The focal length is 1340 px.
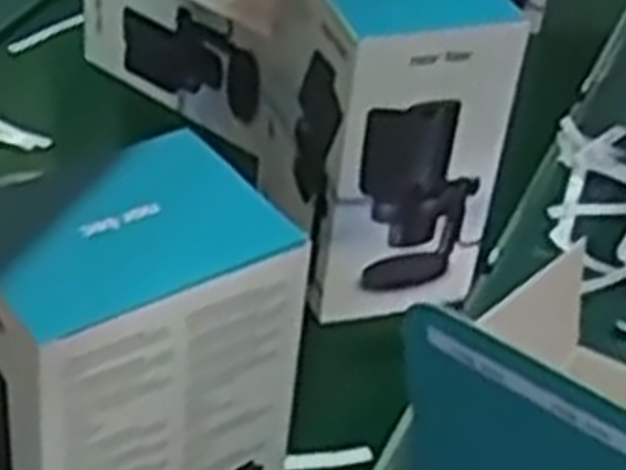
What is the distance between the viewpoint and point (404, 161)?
894 mm

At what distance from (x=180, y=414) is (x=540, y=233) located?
1.582ft

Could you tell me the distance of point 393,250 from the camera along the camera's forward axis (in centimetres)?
94.4

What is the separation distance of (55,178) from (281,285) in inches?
24.15

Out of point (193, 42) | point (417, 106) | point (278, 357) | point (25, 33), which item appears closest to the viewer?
point (278, 357)

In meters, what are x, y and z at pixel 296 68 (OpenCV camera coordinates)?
(-0.011, -0.115, 0.933)

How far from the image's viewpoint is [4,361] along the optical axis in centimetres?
62.9

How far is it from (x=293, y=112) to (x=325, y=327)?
15.7 centimetres

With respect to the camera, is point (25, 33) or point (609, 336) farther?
point (25, 33)

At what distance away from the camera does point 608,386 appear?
1.945 ft

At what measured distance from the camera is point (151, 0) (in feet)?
3.670

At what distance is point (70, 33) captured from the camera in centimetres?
119.4

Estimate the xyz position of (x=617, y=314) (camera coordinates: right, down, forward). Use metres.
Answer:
(0.219, 0.057, 1.003)

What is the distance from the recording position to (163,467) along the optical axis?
69.0 centimetres

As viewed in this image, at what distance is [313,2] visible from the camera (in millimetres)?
869

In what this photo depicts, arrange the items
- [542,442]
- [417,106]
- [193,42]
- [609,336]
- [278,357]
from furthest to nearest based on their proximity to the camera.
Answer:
1. [193,42]
2. [609,336]
3. [417,106]
4. [278,357]
5. [542,442]

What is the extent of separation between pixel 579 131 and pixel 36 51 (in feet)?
1.586

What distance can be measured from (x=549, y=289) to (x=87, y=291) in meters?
0.286

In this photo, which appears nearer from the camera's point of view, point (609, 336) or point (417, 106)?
point (417, 106)

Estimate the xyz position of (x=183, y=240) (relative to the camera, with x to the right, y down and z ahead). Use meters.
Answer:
(-0.069, 0.003, 0.709)

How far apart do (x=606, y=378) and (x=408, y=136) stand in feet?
1.061

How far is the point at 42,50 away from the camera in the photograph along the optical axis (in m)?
1.205
